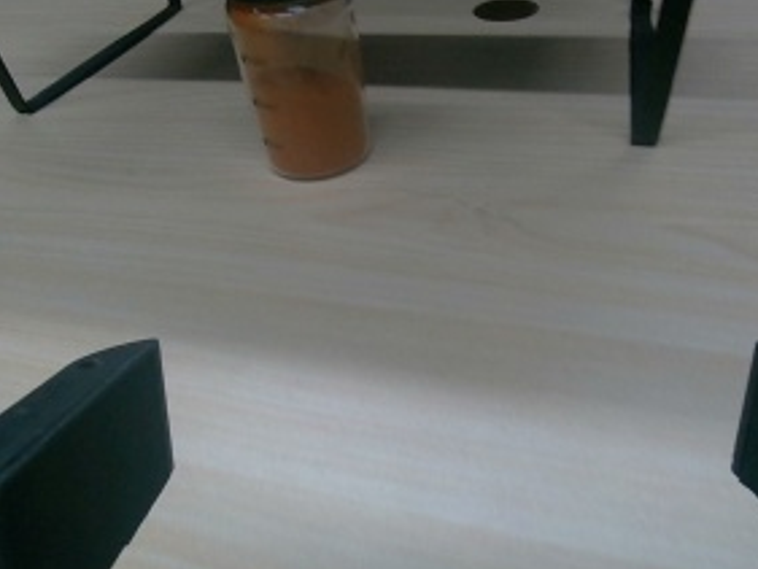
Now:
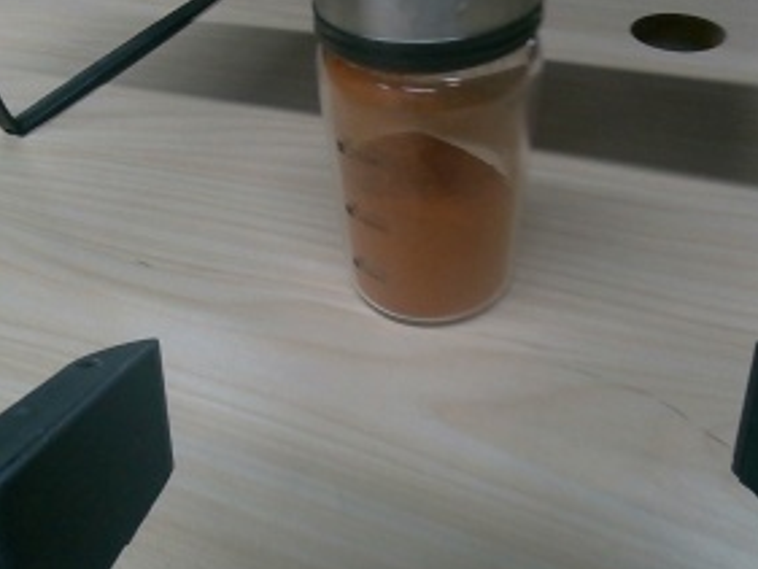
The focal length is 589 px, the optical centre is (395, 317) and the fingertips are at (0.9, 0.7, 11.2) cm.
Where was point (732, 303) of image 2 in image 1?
[504, 150]
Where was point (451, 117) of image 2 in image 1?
[307, 32]
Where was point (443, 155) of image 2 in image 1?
[305, 57]
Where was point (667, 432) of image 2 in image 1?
[454, 211]
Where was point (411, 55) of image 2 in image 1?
out of view
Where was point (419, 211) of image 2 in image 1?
[296, 96]
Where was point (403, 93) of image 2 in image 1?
[275, 18]
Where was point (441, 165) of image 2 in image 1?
[305, 64]
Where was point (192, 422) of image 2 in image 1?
[169, 242]
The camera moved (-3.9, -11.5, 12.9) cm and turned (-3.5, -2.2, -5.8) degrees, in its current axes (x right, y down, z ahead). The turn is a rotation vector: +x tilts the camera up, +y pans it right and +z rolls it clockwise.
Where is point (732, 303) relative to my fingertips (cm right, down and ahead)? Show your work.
In image 1: (504, 150)
Lens distortion: small
Without the rotation = (504, 150) rotated by (3.5, 2.2, 5.8) degrees = (549, 122)
Shift in x = 549 - 732 = -183 px
Pixels from centre = 549 - 395 = 154 px
Depth = (focal length × move right - pixels from centre × move ahead) / shift = (589 × (-3.9) - 154 × 12.9) / (-183) = (-2297.1 - 1986.6) / (-183) = -4283.7 / (-183) = 23.4 cm
Right of the camera = (x - centre x) × depth / focal length = (732 - 395) × 23.4 / 589 = 13.4 cm
Down from the camera = (y - centre y) × depth / focal length = (303 - 317) × 23.4 / 589 = -0.6 cm
From the fingertips = (right, down, depth) - fingertips = (13.4, -0.6, 23.4) - (0.9, 0.7, 11.2) = (12.5, -1.3, 12.2) cm
Between the fingers? no
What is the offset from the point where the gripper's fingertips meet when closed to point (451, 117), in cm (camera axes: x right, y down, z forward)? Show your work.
In image 1: (307, 32)
Lens distortion: small
Without the rotation = (307, 32) rotated by (3.5, 2.2, 5.8) degrees = (359, -19)
Shift in y = -19 - 117 = -136 px
Pixels from centre = -19 - 317 = -336 px
Depth = (focal length × move down - pixels from centre × move ahead) / shift = (589 × (-11.5) - (-336) × 12.9) / (-136) = (-6773.5 - (-4334.4)) / (-136) = -2439.1 / (-136) = 17.9 cm
Right of the camera = (x - centre x) × depth / focal length = (451 - 395) × 17.9 / 589 = 1.7 cm
Down from the camera = (y - centre y) × depth / focal length = (117 - 317) × 17.9 / 589 = -6.1 cm
From the fingertips = (right, down, depth) - fingertips = (1.7, -6.1, 17.9) - (0.9, 0.7, 11.2) = (0.8, -6.8, 6.7) cm
Between the fingers? no
